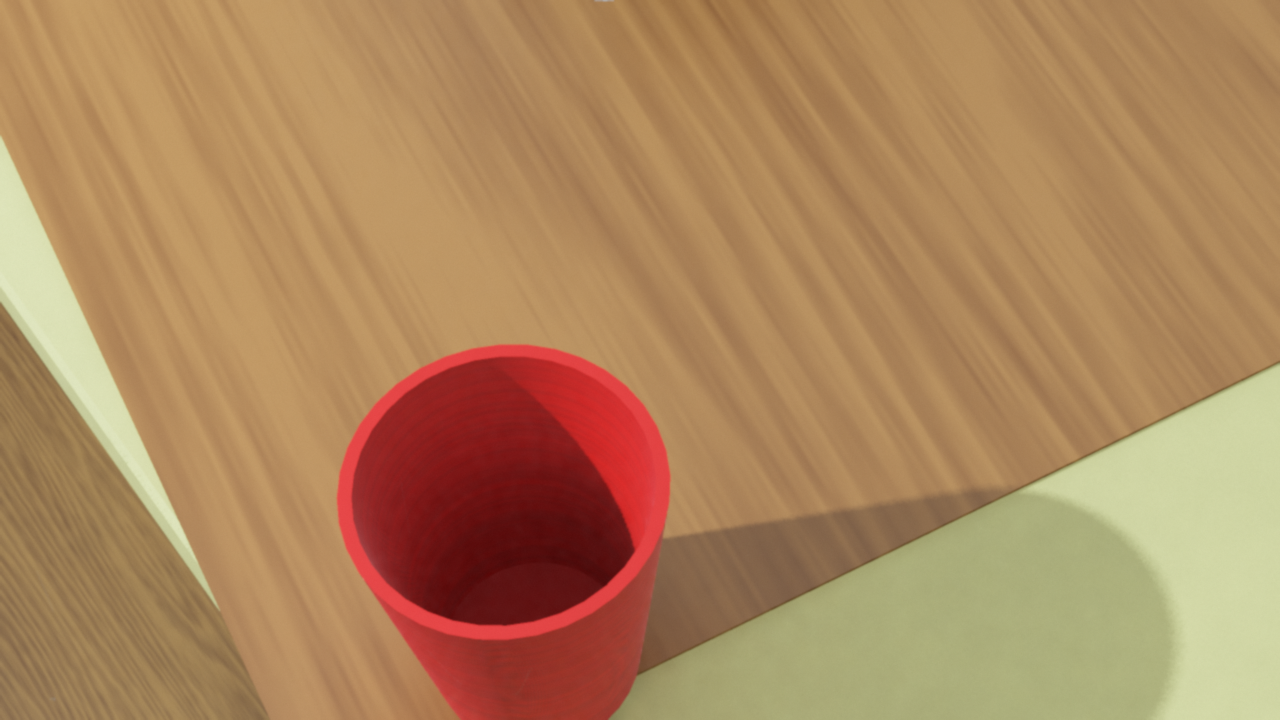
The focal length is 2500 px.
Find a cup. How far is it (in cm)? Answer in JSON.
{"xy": [511, 528], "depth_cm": 57.7}
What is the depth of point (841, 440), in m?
0.606
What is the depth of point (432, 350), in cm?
62.5
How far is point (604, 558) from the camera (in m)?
0.575
